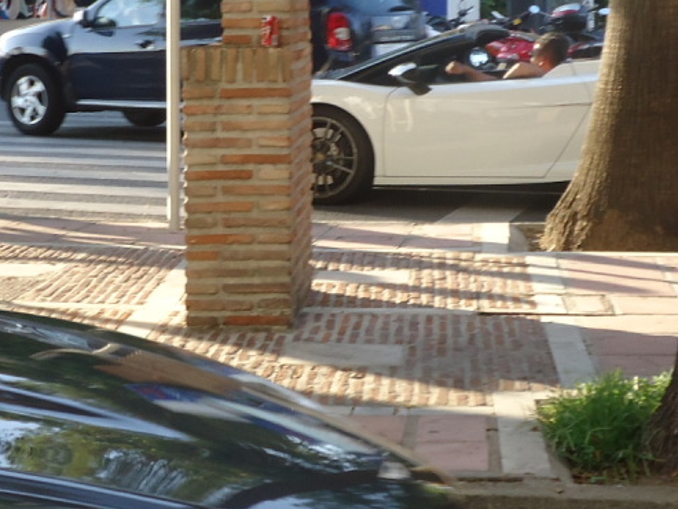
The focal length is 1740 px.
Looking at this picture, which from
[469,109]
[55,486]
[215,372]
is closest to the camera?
[55,486]

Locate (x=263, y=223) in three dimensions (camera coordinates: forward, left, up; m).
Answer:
(7.54, 0.33, 0.13)

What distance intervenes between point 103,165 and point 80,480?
11.8 metres

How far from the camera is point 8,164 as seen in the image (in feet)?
47.1

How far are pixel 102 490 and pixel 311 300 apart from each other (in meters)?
5.45

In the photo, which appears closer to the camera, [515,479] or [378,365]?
[515,479]

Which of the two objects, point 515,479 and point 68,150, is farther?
point 68,150

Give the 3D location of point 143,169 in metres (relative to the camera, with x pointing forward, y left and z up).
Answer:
(14.12, 1.59, 0.69)

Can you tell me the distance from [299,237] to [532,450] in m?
2.57

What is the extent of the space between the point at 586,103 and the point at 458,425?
6.33 metres

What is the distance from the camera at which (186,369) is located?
378 centimetres

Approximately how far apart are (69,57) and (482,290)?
361 inches

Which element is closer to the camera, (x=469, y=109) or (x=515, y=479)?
(x=515, y=479)

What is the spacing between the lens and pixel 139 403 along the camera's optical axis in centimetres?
329

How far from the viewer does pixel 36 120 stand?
55.7 ft

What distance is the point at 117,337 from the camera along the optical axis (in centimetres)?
405

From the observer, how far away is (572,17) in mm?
13723

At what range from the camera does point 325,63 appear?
52.6 ft

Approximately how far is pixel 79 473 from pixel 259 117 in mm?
4666

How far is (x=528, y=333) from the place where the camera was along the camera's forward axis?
7.44m

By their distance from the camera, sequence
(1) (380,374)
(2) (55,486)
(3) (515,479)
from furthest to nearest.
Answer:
(1) (380,374) > (3) (515,479) > (2) (55,486)

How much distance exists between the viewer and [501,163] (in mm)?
11985

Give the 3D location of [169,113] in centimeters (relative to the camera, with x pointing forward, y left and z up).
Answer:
(997, 97, 81)
